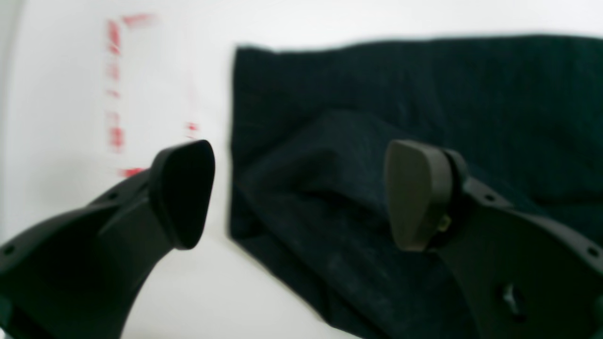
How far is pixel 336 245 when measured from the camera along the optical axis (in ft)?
0.660

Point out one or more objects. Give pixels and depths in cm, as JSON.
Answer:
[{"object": "t-shirt", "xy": [424, 94], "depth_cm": 20.3}, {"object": "bare table", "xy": [155, 287], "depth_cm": 22.1}]

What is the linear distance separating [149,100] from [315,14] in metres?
0.169

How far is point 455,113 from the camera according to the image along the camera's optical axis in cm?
20.0

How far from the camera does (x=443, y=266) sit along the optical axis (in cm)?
19.0

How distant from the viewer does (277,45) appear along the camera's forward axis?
0.726 ft

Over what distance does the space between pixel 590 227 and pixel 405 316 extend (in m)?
0.151

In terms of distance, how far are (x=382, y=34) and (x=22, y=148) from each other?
0.362m

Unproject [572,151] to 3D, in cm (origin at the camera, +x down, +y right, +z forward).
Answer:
(-1.5, 20.0, 18.9)

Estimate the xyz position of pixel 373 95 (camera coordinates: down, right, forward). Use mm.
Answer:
(-62, 54, 208)

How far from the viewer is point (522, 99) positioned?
19.4 cm

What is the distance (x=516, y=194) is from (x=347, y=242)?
13.3 centimetres

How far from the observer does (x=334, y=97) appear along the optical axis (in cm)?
21.2

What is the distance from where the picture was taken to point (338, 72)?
213 mm

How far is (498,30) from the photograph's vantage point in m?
0.196
